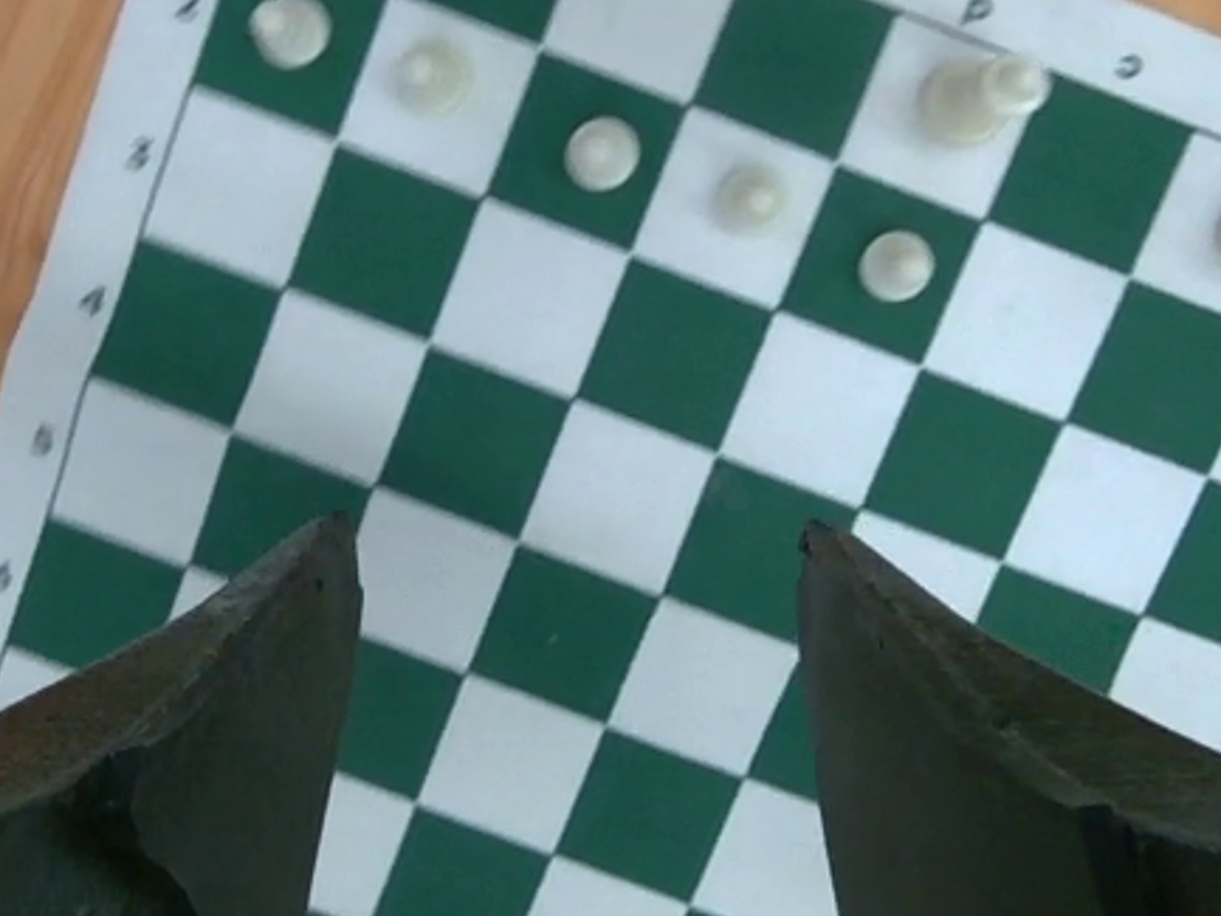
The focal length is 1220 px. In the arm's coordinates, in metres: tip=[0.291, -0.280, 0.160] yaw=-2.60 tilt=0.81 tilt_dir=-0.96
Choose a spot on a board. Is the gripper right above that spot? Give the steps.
Board: at (675, 353)
Where the gripper would land: (618, 424)
Gap right in the picture ≈ 0.013 m
Gap up in the picture ≈ 0.016 m
Picture right, in the arm's axes = (cos(yaw), sin(yaw)) = (cos(-2.60), sin(-2.60)) = (-0.857, -0.516)
Picture up, in the arm's axes = (-sin(yaw), cos(yaw)) = (0.516, -0.857)
Move = gap right * picture right + gap up * picture up = 0.013 * (-0.857, -0.516) + 0.016 * (0.516, -0.857) = (-0.003, -0.020) m
Target = tip + move = (0.291, -0.280) + (-0.003, -0.020) = (0.288, -0.300) m
Distance to move = sqrt((-0.003)^2 + (-0.020)^2) = 0.02022 m
Lined up (within 0.02 m)? 0.02022 >= 0.02, so no
